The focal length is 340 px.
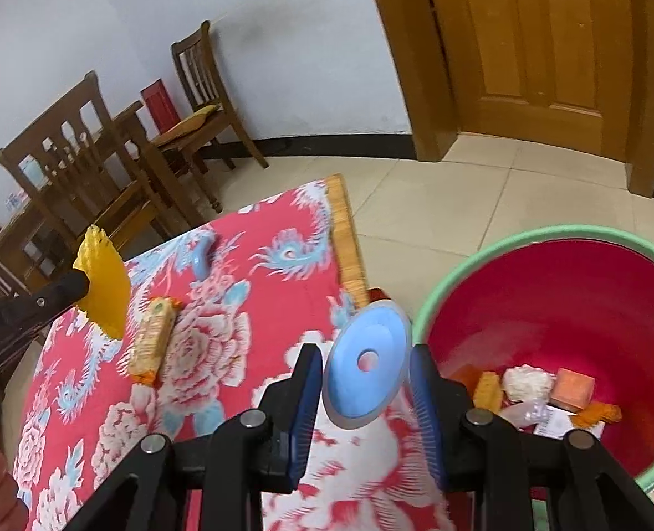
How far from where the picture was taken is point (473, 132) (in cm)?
136.8

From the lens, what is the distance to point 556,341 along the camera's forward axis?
0.340m

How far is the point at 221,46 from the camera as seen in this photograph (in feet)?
4.868

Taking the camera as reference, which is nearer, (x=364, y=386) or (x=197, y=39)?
(x=364, y=386)

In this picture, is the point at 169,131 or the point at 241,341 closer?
the point at 241,341

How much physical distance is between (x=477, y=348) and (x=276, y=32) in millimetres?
1525

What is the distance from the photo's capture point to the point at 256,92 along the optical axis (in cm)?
163.0

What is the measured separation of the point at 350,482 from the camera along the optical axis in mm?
171

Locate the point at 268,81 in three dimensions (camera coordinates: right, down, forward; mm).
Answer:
(-317, -925, 1532)

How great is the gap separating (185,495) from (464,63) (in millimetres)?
1532

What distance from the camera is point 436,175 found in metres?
1.273

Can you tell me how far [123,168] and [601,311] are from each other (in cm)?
139.7

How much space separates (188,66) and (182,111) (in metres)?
0.496

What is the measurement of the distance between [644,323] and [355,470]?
11.41 inches

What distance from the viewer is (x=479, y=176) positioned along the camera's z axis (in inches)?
46.30

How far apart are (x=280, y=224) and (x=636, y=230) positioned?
42.48 inches

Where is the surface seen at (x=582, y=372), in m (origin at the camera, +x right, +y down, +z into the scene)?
(0.328, 0.141, 0.334)

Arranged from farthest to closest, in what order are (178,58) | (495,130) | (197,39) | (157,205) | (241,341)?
(178,58) > (197,39) > (495,130) > (157,205) > (241,341)

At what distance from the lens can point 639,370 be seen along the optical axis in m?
0.230

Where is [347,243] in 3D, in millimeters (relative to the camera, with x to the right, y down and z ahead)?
(19, -20, 318)

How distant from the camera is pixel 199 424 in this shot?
235 mm

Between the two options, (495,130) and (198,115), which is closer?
(495,130)

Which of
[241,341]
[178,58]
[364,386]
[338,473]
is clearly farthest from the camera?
[178,58]
